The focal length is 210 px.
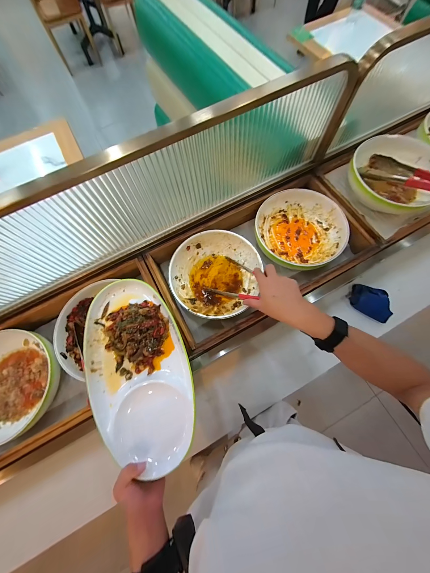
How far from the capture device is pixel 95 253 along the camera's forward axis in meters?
0.909

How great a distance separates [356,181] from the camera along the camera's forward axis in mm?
556

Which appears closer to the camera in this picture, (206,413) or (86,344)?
(86,344)

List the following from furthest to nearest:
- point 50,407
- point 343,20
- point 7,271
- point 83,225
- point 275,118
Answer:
point 343,20 → point 83,225 → point 275,118 → point 7,271 → point 50,407

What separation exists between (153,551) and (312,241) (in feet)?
2.411

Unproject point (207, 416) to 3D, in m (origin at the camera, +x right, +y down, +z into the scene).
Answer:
(-0.021, 0.381, 0.605)

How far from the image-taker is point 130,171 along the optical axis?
2.144 ft

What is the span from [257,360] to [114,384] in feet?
1.329

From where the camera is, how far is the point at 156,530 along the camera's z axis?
1.130ft

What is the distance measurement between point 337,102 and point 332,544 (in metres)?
0.788

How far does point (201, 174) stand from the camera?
764 mm

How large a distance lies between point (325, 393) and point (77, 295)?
1.323 meters

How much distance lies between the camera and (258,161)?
2.596 feet

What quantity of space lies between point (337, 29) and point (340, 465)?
2070mm

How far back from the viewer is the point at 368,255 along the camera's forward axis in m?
0.544

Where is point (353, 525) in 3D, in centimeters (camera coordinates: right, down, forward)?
(17.4, 29.9, 25.9)

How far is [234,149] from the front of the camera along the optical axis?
0.713m

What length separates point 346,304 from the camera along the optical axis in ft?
2.300

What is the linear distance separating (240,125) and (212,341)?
658 mm

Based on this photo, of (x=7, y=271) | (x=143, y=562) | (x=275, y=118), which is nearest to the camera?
(x=143, y=562)

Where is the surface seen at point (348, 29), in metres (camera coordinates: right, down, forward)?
(0.776, -1.496, 1.203)

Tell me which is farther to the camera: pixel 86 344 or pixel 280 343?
pixel 280 343
